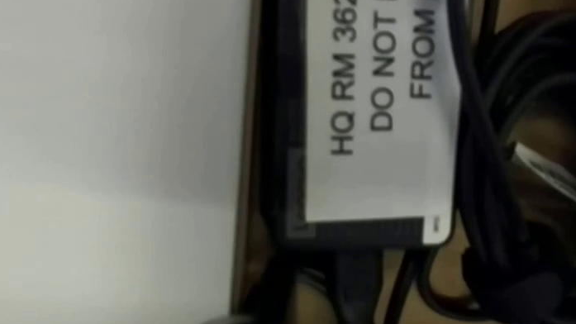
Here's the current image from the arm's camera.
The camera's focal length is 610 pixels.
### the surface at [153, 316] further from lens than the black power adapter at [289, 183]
yep

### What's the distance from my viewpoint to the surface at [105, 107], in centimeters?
The depth is 18.1 cm.

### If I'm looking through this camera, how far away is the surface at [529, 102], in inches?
It's 6.8 in away.

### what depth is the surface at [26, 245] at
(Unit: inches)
About 7.2 in.

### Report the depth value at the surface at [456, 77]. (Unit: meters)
That's 0.161 m.

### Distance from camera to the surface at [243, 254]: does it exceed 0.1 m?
yep

